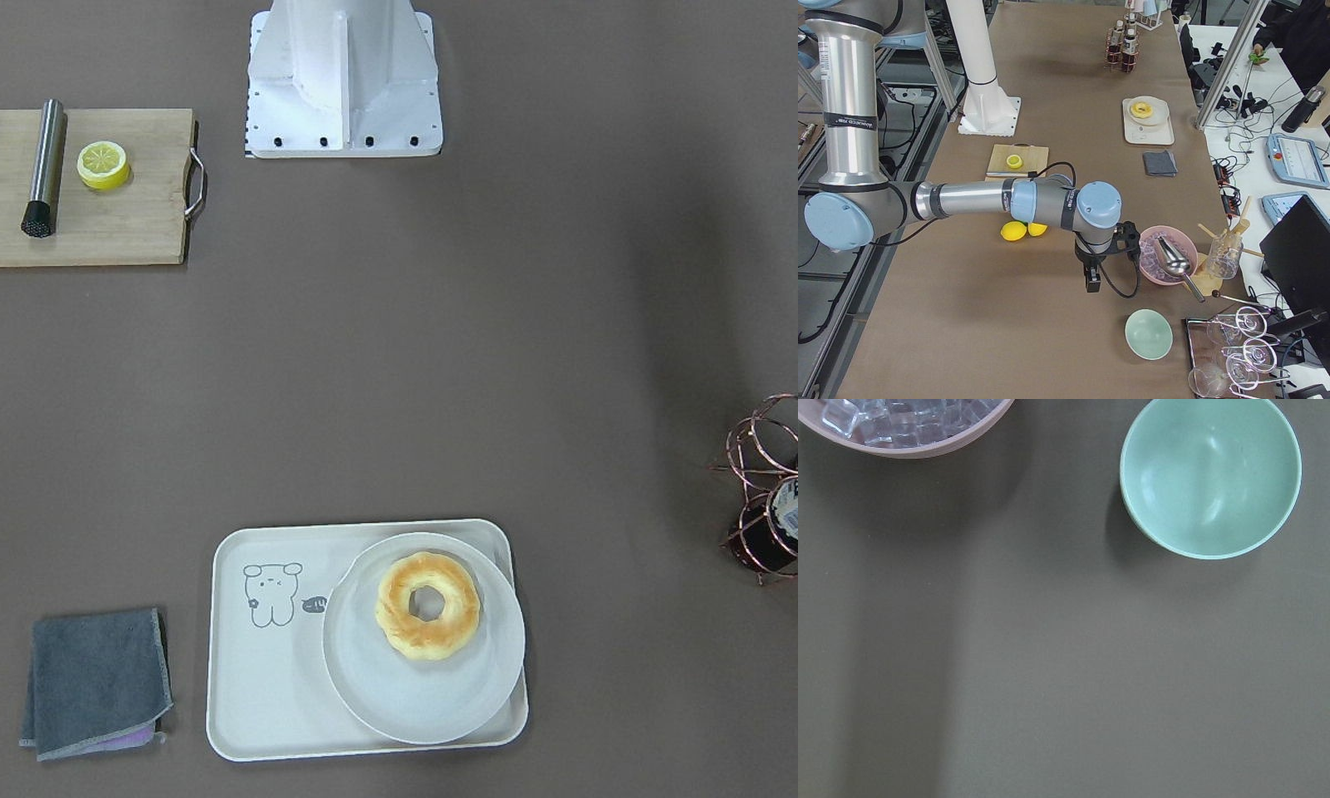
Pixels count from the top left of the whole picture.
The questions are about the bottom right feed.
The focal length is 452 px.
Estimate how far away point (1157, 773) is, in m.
0.398
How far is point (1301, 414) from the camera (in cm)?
39.6
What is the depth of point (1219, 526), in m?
0.381
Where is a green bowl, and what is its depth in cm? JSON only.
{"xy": [1210, 468], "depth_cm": 38.7}
